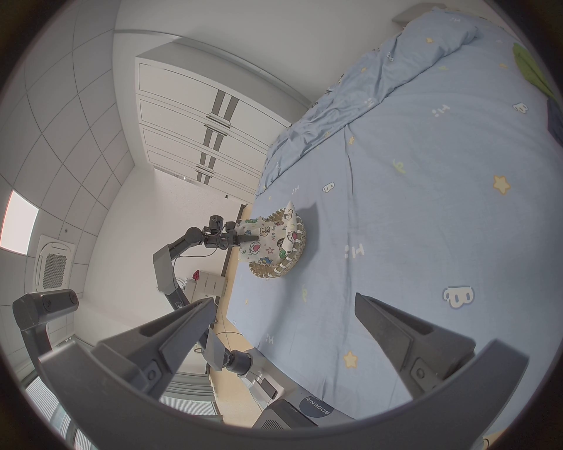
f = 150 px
the point at column 341, row 273 z-depth: 33.9cm
distance the point at column 341, row 273 to the point at column 217, row 198: 362.9cm
the point at column 217, row 198 distance from viewpoint: 346.5cm
distance the point at column 197, row 145 to the point at column 207, row 232: 141.6cm
the point at column 197, row 145 distance to camera: 141.7cm
viewer distance to the point at column 207, row 232: 53.5cm
nearer of the point at column 252, row 227 and the point at column 407, row 288: The point at column 407, row 288
Euclidean the point at column 381, row 252–the point at column 252, row 227: 42.2cm
